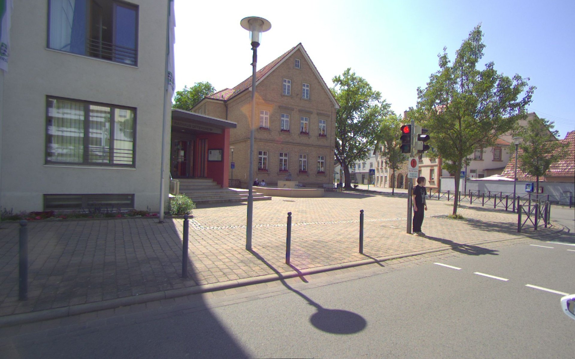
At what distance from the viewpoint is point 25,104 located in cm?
833

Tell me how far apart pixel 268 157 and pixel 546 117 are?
26971 millimetres

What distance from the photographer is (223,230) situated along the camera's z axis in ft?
25.3

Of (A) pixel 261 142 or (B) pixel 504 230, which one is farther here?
(A) pixel 261 142

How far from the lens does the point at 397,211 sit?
1447 cm

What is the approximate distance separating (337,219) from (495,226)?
18.5 feet

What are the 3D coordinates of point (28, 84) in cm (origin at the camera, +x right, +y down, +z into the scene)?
(-739, -264, 835)

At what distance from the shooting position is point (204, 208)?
38.0 feet

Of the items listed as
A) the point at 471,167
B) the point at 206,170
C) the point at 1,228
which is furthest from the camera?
the point at 471,167

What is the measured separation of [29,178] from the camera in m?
8.44

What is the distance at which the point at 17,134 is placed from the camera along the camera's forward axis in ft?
27.2

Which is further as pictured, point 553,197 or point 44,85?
point 553,197

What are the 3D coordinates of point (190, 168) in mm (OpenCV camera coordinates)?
(-6562, -824, 19463)

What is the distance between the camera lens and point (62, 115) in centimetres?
919

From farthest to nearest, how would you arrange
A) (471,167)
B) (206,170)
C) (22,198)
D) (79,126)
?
1. (471,167)
2. (206,170)
3. (79,126)
4. (22,198)

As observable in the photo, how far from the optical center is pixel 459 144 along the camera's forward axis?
12798 mm

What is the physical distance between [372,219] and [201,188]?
8626mm

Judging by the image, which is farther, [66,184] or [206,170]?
[206,170]

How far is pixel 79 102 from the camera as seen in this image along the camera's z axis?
938cm

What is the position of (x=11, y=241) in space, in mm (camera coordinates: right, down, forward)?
(-5200, 1079, 5507)

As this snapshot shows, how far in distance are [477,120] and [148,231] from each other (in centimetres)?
1263

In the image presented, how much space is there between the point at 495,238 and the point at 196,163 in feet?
53.0

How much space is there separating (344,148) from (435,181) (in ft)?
49.5
